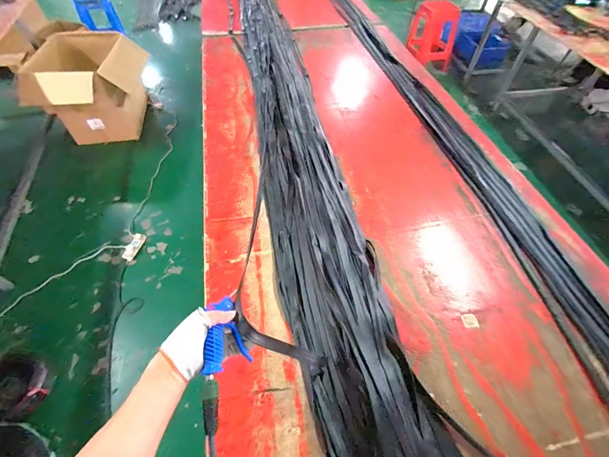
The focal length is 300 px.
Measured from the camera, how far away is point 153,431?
0.438 meters

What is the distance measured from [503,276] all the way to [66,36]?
2.810m

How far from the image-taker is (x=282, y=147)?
118.5 cm

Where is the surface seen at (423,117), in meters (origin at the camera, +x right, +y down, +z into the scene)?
(0.559, -0.524, 1.429)

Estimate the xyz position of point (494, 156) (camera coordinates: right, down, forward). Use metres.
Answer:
(0.794, -0.299, 1.266)

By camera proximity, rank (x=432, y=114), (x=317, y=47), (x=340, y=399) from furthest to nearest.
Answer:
1. (x=317, y=47)
2. (x=432, y=114)
3. (x=340, y=399)

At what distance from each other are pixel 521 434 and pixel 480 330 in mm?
231

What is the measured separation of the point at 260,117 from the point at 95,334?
4.447ft

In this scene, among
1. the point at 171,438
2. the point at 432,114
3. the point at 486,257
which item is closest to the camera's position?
the point at 486,257

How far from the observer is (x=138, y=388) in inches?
18.04

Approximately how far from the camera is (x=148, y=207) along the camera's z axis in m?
1.960

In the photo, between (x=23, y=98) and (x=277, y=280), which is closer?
(x=277, y=280)

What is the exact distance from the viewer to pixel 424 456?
2.003 feet

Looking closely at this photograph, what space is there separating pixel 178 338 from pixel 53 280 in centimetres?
171.6

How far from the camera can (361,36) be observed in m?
1.930

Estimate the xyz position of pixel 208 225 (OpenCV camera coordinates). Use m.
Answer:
(-0.317, -0.011, 1.004)

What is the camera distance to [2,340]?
150.1 cm

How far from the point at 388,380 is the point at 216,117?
4.082 ft

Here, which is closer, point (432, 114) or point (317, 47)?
point (432, 114)

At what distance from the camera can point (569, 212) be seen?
2.243m

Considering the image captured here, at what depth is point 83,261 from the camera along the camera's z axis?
1775mm

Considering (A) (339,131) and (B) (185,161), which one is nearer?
(A) (339,131)

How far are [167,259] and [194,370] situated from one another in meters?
1.411
